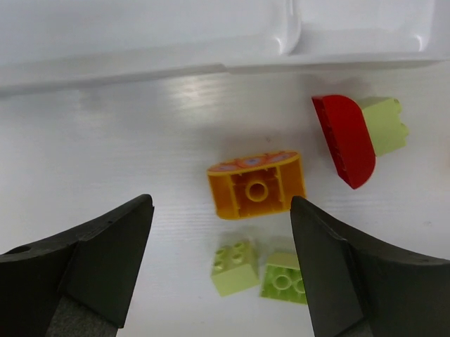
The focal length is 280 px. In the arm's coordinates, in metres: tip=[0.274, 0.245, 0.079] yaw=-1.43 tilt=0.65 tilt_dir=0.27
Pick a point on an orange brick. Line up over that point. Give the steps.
Orange brick: at (256, 184)
Where the gripper would land: (225, 188)
Gap right in the image ≈ 0.020 m
Gap up in the image ≈ 0.002 m
Image right, in the arm's axes = (cos(yaw), sin(yaw)) = (cos(-1.43), sin(-1.43)) = (0.140, -0.990)
Image up, in the arm's axes = (-sin(yaw), cos(yaw)) = (0.990, 0.140)
Move = gap right × image right + gap up × image up = 0.020 × (0.140, -0.990) + 0.002 × (0.990, 0.140) = (0.005, -0.020) m
Target = tip + move = (0.274, 0.245) + (0.005, -0.020) = (0.279, 0.225) m
Distance to move = √(0.005² + (-0.020)²) = 0.021 m
Lined up to begin with (within 0.02 m)? 0.021 ≥ 0.02, so no
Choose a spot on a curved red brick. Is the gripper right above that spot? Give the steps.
Curved red brick: at (344, 140)
Where the gripper would land: (225, 188)
Gap right in the image ≈ 0.072 m
Gap up in the image ≈ 0.030 m
Image right, in the arm's axes = (cos(yaw), sin(yaw)) = (cos(-1.43), sin(-1.43)) = (0.140, -0.990)
Image up, in the arm's axes = (-sin(yaw), cos(yaw)) = (0.990, 0.140)
Move = gap right × image right + gap up × image up = 0.072 × (0.140, -0.990) + 0.030 × (0.990, 0.140) = (0.040, -0.067) m
Target = tip + move = (0.274, 0.245) + (0.040, -0.067) = (0.314, 0.178) m
Distance to move = √(0.040² + (-0.067)²) = 0.078 m
Lined up (within 0.02 m)? 0.078 ≥ 0.02, so no
